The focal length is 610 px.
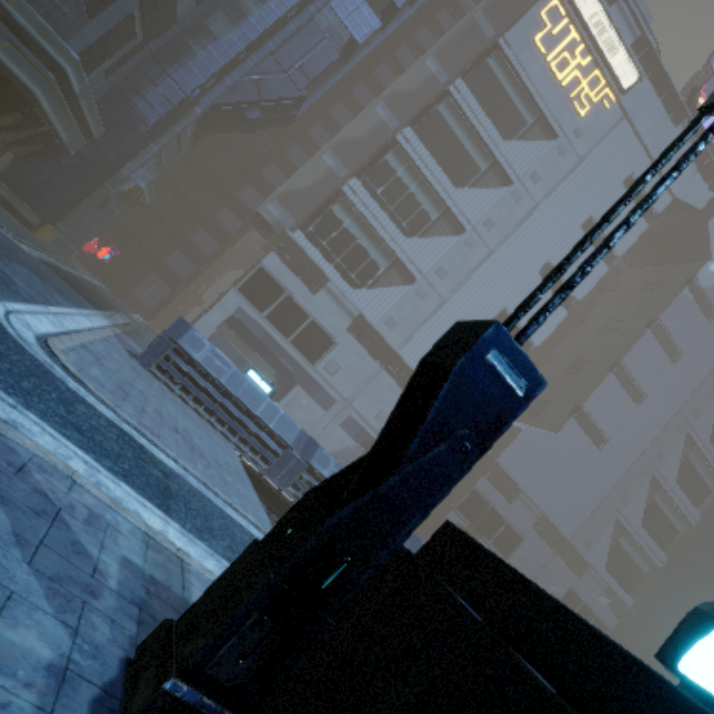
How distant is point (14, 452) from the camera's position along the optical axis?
5564mm

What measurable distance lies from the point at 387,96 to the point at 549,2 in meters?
15.6

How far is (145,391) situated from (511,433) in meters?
44.0

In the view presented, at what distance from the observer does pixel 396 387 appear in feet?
165

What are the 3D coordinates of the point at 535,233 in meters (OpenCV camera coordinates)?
(15.80, -10.63, 52.96)

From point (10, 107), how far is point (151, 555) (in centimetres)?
2860

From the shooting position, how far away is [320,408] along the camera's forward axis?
48.6 meters

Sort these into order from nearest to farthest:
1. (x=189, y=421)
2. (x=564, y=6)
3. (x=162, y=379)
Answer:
(x=189, y=421) → (x=162, y=379) → (x=564, y=6)

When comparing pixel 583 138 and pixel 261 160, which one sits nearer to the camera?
pixel 583 138

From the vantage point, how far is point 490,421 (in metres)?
3.72

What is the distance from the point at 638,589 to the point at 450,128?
169ft

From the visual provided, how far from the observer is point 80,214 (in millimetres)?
38617

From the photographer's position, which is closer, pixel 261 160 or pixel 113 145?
pixel 113 145

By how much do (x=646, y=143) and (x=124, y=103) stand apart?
43688 millimetres

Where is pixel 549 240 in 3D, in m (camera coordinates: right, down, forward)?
(17.15, -10.11, 53.37)

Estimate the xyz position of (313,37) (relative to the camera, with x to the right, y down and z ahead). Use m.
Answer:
(-2.39, -20.08, 42.25)

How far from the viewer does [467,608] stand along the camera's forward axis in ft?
10.7

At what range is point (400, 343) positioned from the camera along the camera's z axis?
50146mm

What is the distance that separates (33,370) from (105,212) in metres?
36.0

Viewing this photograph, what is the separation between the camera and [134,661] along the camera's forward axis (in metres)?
3.73

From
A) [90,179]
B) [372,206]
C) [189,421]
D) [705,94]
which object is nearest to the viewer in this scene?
[189,421]

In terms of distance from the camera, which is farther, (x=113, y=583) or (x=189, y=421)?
(x=189, y=421)

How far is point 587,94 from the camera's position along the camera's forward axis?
53400 millimetres
